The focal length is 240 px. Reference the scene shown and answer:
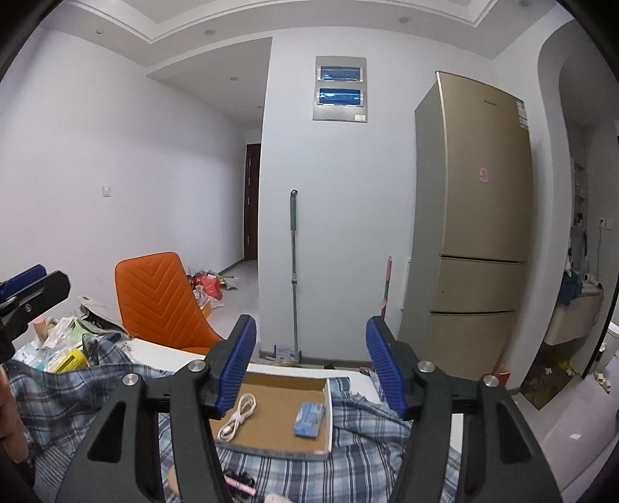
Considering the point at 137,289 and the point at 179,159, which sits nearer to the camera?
the point at 137,289

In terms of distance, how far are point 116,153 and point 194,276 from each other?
166.4 cm

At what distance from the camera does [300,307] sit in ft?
5.037

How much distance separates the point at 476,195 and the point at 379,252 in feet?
2.327

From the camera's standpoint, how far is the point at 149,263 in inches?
34.55

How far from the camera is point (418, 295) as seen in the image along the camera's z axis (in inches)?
44.47

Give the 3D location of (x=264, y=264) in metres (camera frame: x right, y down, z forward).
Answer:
(-0.280, 0.041, 1.510)

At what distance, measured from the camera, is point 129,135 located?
142.6 centimetres

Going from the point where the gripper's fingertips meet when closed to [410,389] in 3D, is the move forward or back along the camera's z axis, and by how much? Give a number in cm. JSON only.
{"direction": "back", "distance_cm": 6.0}

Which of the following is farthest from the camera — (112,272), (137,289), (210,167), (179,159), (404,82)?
(210,167)

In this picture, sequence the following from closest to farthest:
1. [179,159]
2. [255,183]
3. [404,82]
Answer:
1. [404,82]
2. [179,159]
3. [255,183]

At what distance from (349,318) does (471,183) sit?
108.8 centimetres

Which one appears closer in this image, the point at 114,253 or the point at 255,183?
the point at 114,253

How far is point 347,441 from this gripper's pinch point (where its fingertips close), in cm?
36.0

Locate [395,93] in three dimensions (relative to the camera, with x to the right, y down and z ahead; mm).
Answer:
(547, -1030, 1153)

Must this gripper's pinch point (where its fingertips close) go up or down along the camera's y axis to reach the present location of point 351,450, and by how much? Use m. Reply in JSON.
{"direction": "down", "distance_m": 0.299}

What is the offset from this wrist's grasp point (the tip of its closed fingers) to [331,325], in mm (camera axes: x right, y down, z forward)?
(156, 406, 1404)

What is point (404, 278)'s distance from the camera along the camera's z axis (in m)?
1.398

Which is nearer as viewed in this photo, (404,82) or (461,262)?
(461,262)

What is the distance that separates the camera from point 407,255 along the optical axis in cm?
136.8

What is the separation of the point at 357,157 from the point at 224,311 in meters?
2.007

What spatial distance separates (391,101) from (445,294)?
3.805ft

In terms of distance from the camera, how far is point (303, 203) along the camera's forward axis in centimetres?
139.8

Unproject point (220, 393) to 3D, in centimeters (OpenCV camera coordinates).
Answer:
(-3.0, 4.7, 6.9)

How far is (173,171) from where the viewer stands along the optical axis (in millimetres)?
2172

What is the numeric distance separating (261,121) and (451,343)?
3972mm

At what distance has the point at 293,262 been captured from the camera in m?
1.468
